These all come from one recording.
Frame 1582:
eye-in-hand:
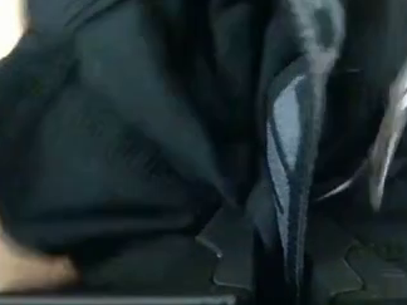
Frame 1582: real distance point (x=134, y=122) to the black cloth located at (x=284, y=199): 61mm
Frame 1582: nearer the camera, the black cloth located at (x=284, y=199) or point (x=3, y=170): The black cloth located at (x=284, y=199)
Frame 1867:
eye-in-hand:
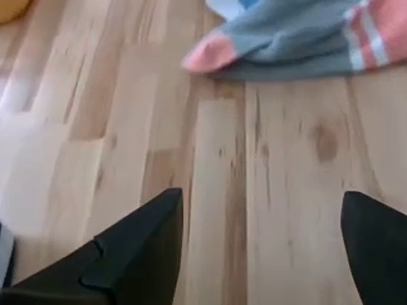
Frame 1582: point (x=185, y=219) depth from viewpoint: 132mm
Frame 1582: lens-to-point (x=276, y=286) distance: 86mm
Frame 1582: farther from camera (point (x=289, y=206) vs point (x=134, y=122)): Point (x=134, y=122)
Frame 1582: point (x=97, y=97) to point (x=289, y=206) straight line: 76mm
